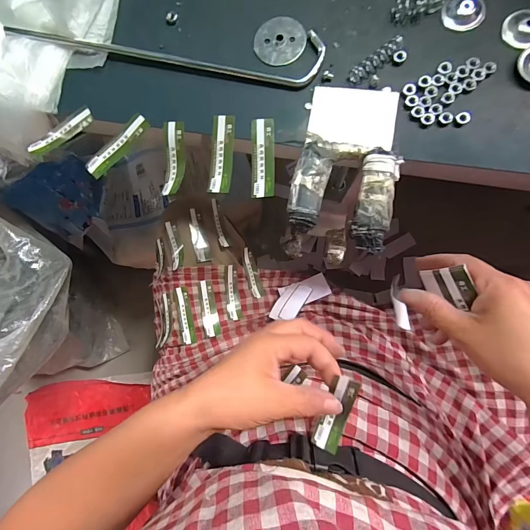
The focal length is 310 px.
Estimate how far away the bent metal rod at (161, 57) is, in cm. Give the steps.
Opposite edges: (5, 33), (318, 37)
Actual span ≈ 30.6 cm
Apparent span = √((318 - 5)² + (37 - 33)²) = 313 px
Depth = focal length · actual span / apparent span = 310 · 30.6 / 313 = 30.3 cm
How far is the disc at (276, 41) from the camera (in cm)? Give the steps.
Opposite edges: (253, 41), (306, 41)
Actual span ≈ 5.0 cm
Apparent span = 306 - 253 = 53 px
Depth = focal length · actual span / apparent span = 310 · 5.0 / 53 = 29.2 cm
